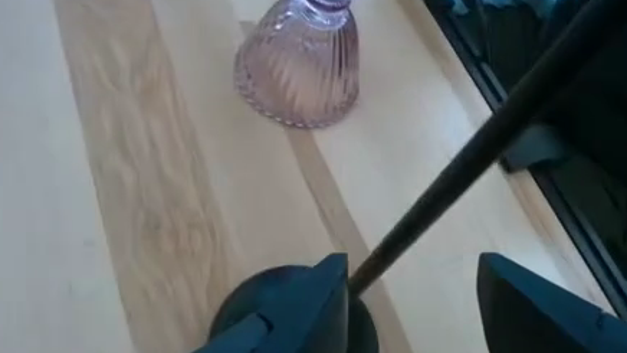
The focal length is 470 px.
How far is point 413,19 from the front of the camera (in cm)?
33.9

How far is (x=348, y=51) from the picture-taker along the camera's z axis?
0.246 meters

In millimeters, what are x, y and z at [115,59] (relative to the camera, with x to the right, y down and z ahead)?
(-99, -59, 254)

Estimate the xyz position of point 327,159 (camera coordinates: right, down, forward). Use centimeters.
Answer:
(0.8, -0.9, 25.3)

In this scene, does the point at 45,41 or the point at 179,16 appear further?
the point at 179,16

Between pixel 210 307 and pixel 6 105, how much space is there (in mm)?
129

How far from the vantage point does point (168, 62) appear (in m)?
0.262

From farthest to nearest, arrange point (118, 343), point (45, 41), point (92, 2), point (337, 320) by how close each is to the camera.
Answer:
point (92, 2) → point (45, 41) → point (118, 343) → point (337, 320)

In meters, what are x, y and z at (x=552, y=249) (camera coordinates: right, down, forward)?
(0.141, 0.043, 0.257)

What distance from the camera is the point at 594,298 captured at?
24.3cm

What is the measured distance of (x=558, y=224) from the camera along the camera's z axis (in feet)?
0.879

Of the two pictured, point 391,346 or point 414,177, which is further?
point 414,177

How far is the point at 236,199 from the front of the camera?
0.746 feet

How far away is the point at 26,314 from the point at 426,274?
0.551 ft

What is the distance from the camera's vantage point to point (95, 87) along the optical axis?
243mm

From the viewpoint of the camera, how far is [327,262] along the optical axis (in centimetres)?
9.9

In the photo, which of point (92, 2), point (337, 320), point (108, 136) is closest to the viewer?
point (337, 320)

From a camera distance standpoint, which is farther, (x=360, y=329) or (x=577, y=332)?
(x=360, y=329)

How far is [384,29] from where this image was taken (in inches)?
12.79

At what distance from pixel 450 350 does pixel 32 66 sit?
0.784 feet

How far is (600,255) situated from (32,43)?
1.080 feet

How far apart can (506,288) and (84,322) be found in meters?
0.162

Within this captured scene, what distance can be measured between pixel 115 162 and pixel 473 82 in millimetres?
232
